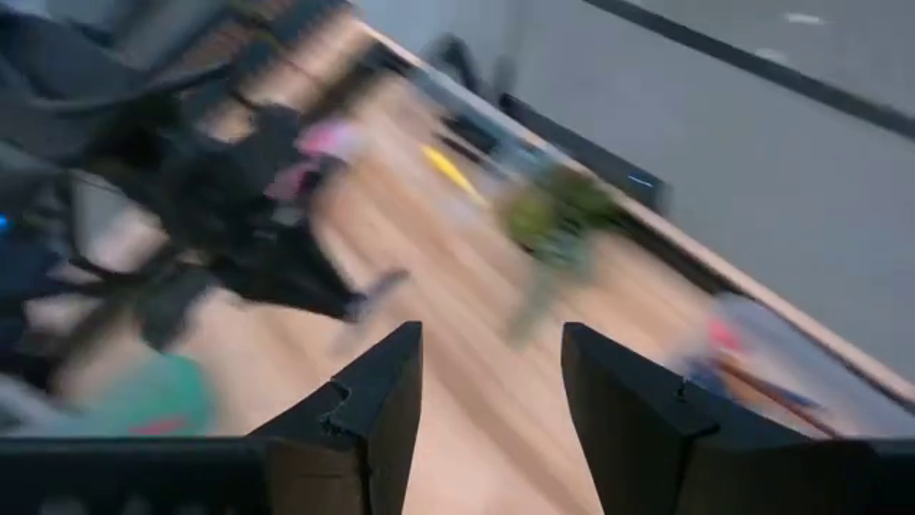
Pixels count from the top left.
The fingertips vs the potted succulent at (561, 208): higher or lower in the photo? In the photo, the fingertips appear lower than the potted succulent at (561, 208).
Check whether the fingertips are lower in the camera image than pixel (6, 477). No.
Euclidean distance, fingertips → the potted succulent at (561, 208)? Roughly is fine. It's 0.40 m.
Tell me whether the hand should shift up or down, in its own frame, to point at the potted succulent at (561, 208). Go down.
